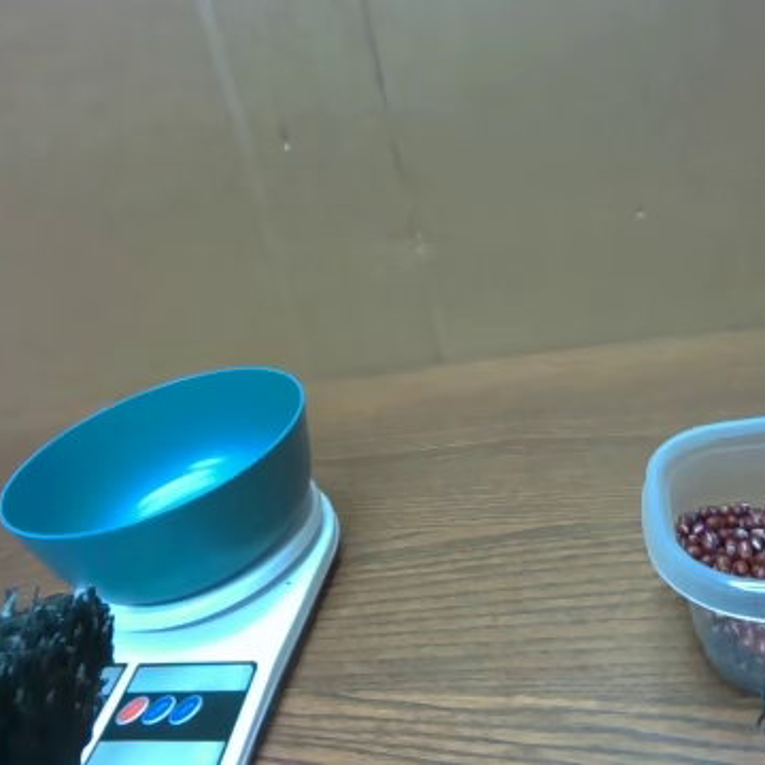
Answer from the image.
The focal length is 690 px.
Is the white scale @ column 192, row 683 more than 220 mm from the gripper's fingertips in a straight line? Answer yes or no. Yes
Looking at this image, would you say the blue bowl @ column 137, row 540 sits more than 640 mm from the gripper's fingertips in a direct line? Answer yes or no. No
